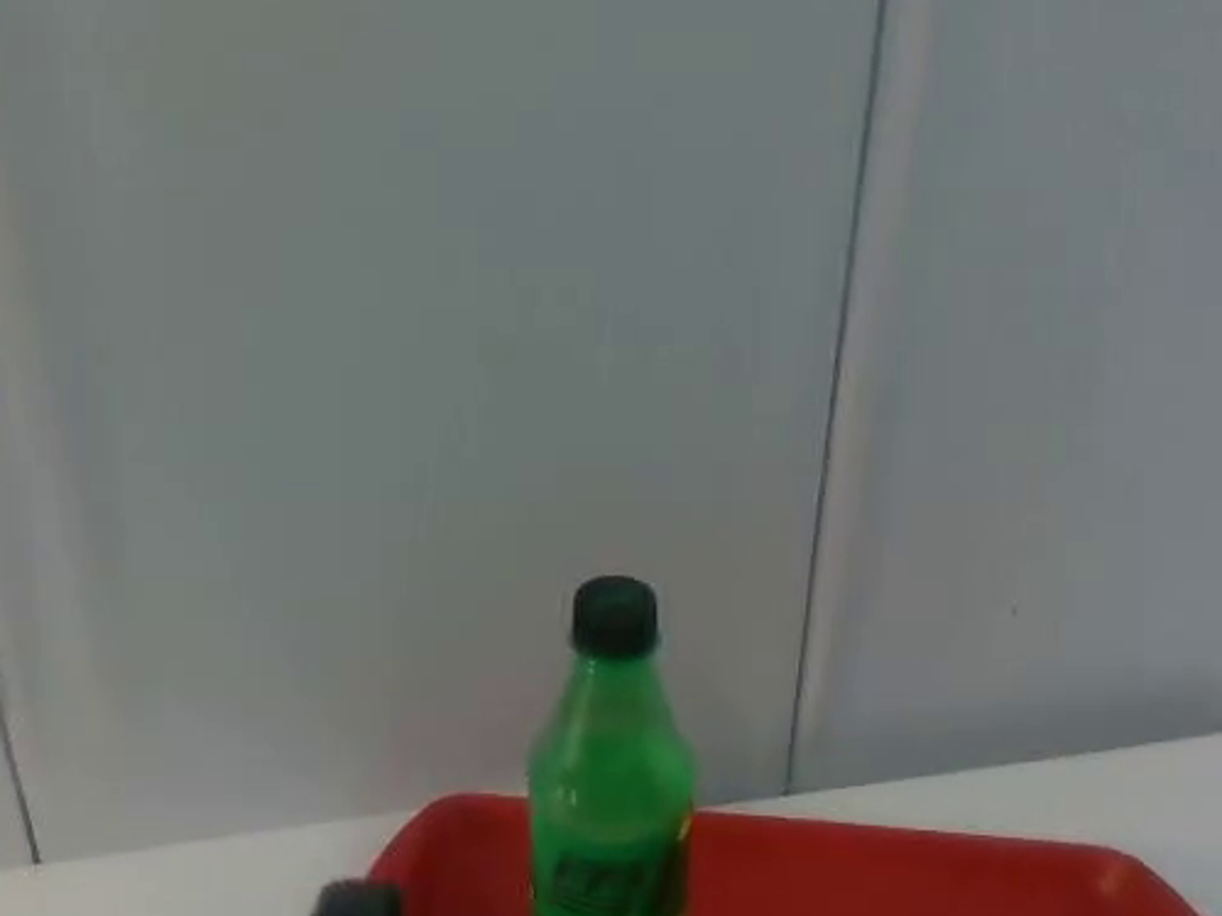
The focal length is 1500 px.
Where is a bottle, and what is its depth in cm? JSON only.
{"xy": [611, 762], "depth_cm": 52.4}
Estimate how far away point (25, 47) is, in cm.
52.9
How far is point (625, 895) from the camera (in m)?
0.542
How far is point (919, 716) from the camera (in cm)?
80.5
